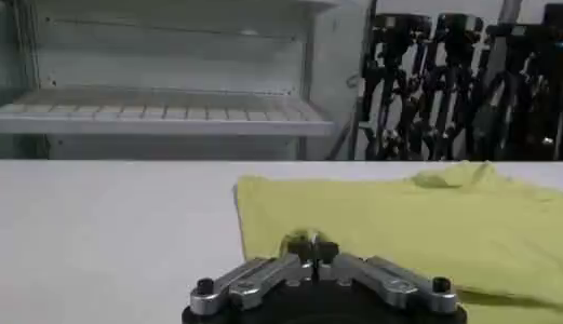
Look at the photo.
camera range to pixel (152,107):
107.0 cm
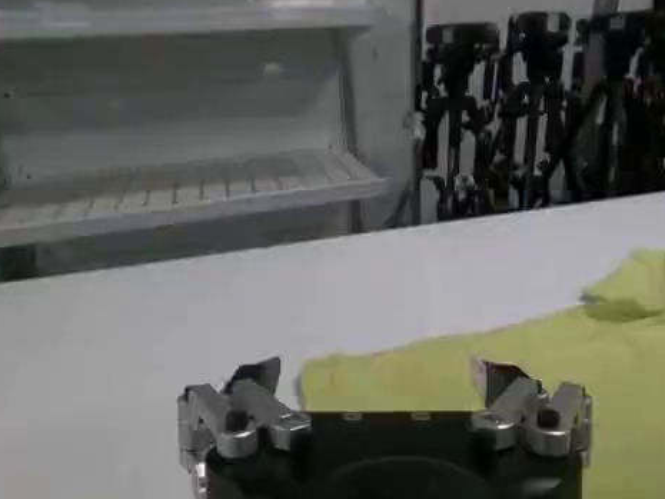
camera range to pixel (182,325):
43.3 cm
